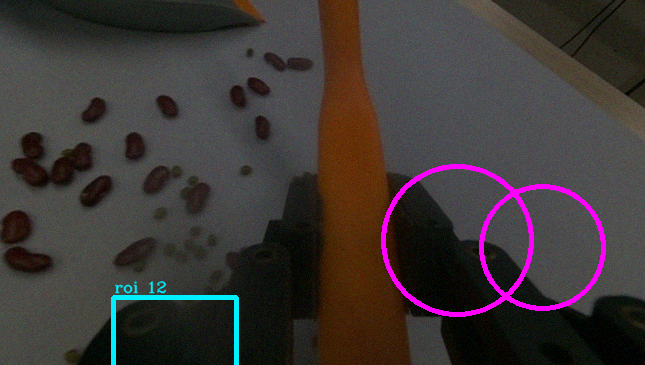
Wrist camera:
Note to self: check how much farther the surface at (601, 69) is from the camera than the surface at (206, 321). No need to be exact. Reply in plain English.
The surface at (601, 69) sits 1034 mm further back.
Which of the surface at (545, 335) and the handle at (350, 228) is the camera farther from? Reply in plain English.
The handle at (350, 228), by depth.
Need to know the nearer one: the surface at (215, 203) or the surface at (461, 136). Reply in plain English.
The surface at (215, 203), I think.
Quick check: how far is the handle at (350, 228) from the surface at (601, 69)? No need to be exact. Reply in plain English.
The distance is about 1427 mm.
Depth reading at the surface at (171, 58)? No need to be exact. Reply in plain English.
It's roughly 205 mm from the lens.
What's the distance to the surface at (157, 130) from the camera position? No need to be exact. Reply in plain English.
Estimated at 174 mm.
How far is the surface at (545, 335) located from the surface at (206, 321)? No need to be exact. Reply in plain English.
They're about 56 mm apart.
